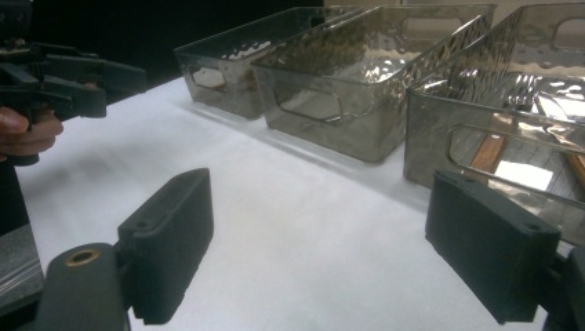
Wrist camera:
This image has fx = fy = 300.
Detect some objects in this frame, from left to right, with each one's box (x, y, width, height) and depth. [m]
clear gray plastic bin: [174, 6, 189, 113], 0.377 m
clear gray plastic bin: [252, 6, 242, 157], 0.240 m
clear gray plastic bin: [404, 3, 181, 242], 0.163 m

